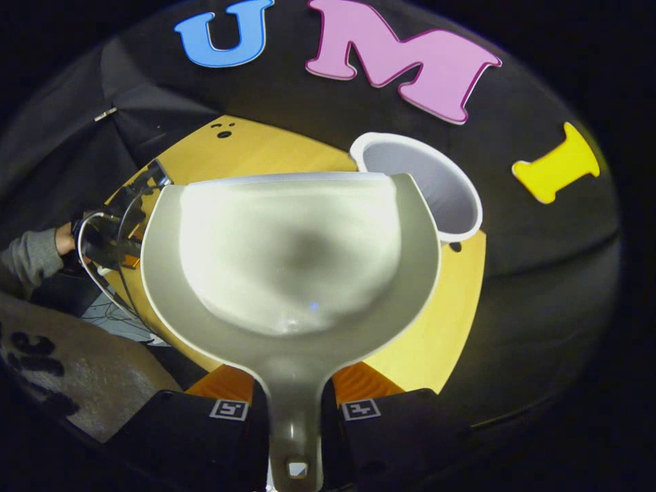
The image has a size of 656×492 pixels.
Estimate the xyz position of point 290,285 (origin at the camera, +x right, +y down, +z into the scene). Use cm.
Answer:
(-2.6, 3.2, 15.1)

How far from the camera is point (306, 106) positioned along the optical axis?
443 millimetres

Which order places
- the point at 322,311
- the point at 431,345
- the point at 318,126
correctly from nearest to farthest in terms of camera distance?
1. the point at 322,311
2. the point at 431,345
3. the point at 318,126

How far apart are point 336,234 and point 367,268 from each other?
0.036 m

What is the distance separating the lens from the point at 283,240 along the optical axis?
6.23 inches

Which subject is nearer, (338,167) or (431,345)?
(431,345)

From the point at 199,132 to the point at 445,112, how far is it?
2.368ft

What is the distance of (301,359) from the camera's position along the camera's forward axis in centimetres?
10.3

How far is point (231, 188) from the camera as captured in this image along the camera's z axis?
0.495ft

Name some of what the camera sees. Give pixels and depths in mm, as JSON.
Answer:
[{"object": "desktop", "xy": [266, 154], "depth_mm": 524}, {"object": "bin", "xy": [436, 184], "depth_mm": 341}]

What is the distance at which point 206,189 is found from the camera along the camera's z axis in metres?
0.148

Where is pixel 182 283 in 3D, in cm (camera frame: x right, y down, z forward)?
(-10.5, 3.1, 13.0)

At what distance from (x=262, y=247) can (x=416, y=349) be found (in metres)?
0.378

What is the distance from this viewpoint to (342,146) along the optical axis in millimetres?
545

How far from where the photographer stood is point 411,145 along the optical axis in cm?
31.0

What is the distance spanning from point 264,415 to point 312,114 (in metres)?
0.613

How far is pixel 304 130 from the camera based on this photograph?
1.793ft

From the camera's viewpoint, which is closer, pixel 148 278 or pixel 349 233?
pixel 148 278
